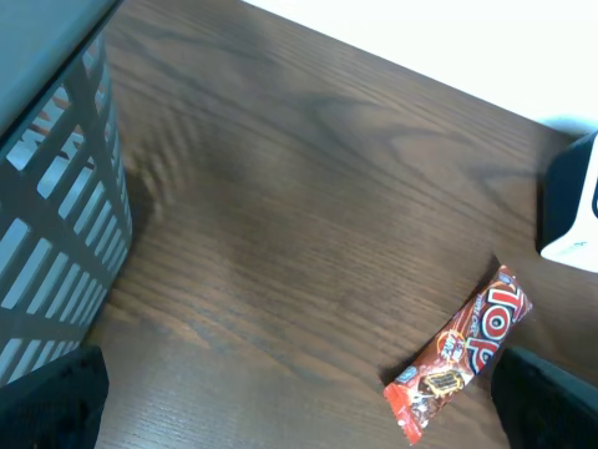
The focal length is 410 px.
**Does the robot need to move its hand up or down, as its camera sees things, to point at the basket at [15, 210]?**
up

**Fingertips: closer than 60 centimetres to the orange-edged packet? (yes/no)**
Yes.

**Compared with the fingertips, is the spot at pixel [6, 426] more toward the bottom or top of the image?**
Bottom.

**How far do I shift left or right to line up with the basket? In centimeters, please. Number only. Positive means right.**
-9.6

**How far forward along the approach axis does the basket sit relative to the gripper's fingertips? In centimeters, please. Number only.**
5.5

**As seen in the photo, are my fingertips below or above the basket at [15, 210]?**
Below.

